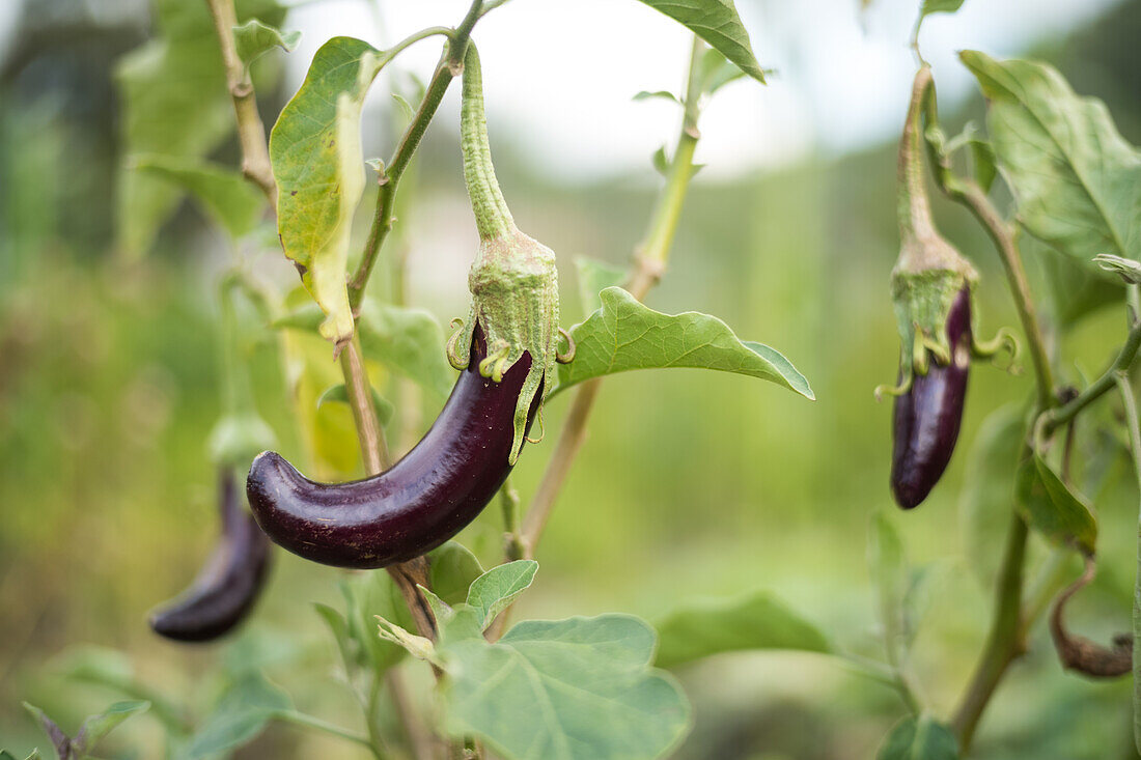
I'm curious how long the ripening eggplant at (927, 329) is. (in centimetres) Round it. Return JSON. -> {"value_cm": 17}
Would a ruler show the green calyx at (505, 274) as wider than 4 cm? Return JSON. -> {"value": false}
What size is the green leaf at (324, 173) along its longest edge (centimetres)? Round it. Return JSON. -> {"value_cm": 9}
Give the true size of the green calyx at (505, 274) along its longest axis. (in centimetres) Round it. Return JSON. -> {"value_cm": 13}
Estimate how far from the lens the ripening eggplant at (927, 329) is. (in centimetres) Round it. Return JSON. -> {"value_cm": 46}
